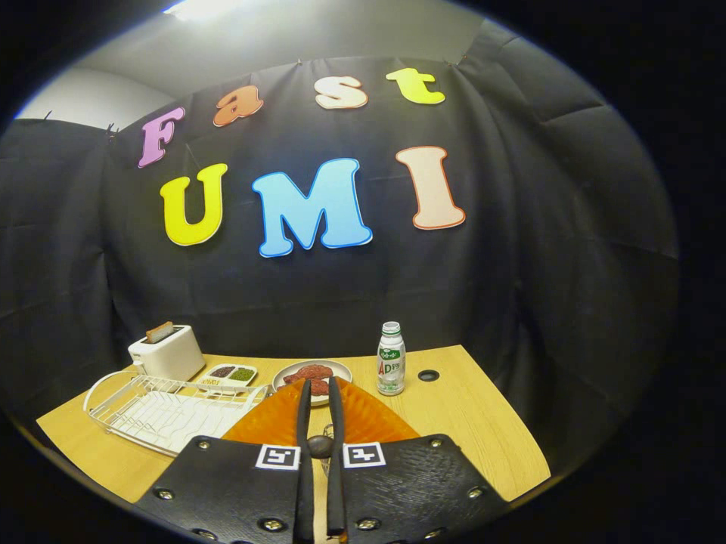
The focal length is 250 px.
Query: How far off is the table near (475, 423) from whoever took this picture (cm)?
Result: 35.7 centimeters
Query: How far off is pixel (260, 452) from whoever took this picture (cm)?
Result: 5.5 centimeters
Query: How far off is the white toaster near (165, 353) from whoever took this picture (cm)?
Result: 47.2 centimeters
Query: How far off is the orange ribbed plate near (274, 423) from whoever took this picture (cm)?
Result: 8.2 centimeters
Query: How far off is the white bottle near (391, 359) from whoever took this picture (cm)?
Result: 48.6 centimeters
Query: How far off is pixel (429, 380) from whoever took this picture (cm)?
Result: 56.2 centimeters
